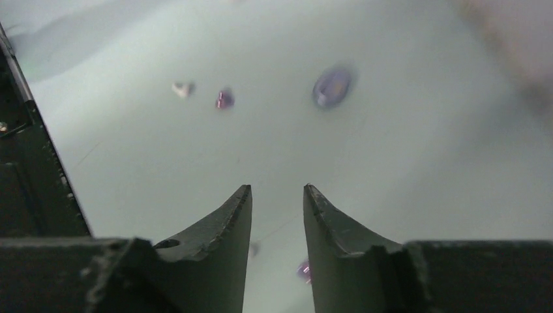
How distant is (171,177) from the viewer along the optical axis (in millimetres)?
430

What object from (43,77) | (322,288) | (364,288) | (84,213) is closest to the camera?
(364,288)

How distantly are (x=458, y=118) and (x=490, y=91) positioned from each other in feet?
0.247

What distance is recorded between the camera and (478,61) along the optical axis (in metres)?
0.467

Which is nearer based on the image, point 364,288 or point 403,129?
point 364,288

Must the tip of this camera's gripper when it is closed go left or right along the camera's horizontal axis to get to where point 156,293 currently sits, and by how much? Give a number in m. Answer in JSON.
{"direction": "left", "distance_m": 0.019}

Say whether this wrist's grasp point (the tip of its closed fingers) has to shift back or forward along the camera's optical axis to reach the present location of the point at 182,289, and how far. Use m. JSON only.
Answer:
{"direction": "back", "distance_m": 0.095}

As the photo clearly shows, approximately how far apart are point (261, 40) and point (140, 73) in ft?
0.679

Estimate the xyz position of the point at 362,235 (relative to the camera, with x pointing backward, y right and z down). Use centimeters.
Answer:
(-8.2, 2.4, 2.3)

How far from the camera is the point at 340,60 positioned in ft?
1.525

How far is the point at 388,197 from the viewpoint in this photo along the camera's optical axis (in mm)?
425

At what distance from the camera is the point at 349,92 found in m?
0.455

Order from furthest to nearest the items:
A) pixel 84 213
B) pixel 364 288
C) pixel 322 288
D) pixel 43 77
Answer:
pixel 43 77 → pixel 84 213 → pixel 322 288 → pixel 364 288

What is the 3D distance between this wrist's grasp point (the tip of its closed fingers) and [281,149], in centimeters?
29.0

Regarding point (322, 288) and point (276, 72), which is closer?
point (322, 288)

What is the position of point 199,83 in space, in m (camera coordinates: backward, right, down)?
(-0.457, -0.130, -0.121)

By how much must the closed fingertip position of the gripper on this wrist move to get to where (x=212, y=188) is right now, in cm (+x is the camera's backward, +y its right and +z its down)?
(-27.8, -10.0, 3.0)

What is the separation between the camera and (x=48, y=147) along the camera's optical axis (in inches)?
17.16

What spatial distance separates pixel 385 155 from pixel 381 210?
0.086m

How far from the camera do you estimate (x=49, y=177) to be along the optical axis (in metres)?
0.427

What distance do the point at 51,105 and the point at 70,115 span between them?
0.121 feet

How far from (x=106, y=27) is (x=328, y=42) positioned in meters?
0.379

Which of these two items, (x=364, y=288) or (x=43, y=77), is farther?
(x=43, y=77)

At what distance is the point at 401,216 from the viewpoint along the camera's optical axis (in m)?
0.420

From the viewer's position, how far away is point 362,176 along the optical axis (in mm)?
431

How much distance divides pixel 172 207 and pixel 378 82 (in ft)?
1.252

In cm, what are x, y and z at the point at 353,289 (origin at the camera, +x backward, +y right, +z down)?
(-5.9, 1.6, 2.8)
